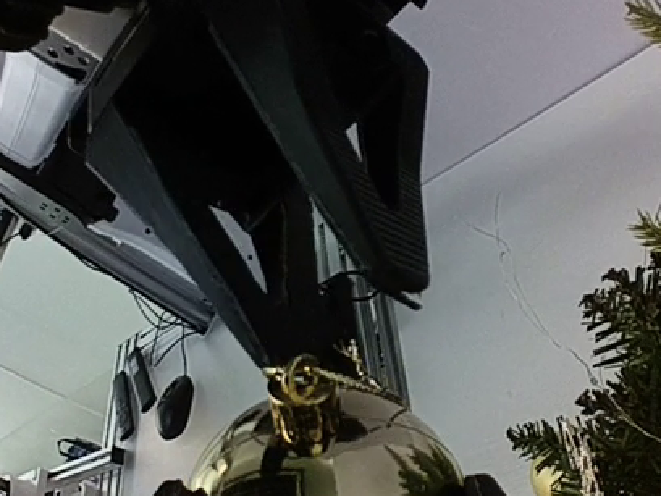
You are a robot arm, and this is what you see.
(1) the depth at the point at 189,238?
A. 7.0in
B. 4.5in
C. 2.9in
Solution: B
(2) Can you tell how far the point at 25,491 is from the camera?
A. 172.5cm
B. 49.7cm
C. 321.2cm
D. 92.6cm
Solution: D
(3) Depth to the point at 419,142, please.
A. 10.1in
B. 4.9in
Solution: B
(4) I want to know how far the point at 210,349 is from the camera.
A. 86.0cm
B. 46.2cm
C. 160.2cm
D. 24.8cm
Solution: A
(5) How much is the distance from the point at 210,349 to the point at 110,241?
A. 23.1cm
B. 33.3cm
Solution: A
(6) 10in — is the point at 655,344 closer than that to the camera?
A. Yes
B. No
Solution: A
